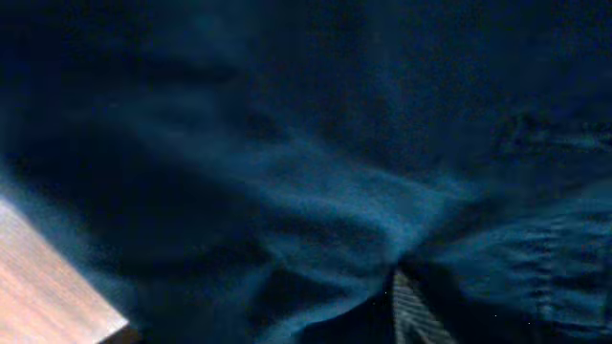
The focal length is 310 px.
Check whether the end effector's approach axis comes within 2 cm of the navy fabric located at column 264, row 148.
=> no
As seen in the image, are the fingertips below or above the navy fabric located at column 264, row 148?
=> In the image, the fingertips are below the navy fabric located at column 264, row 148.
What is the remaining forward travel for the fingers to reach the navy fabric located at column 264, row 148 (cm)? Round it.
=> 2 cm or so.
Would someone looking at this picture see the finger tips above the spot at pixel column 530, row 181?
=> No.
